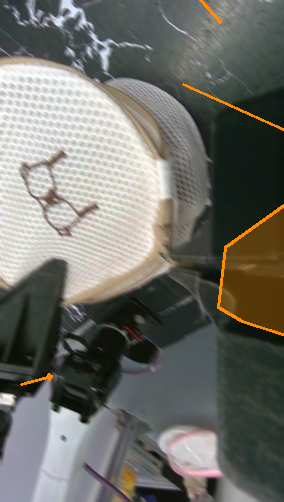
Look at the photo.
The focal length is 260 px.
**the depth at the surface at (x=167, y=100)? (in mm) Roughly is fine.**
209

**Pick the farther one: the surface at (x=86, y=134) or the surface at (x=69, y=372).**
surface at (x=69, y=372)

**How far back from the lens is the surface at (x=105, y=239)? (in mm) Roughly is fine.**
173

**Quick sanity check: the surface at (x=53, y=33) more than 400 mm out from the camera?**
No.

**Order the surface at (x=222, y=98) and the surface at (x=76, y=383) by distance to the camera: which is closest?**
surface at (x=222, y=98)

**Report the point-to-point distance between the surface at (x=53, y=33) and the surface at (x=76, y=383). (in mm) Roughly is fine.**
417

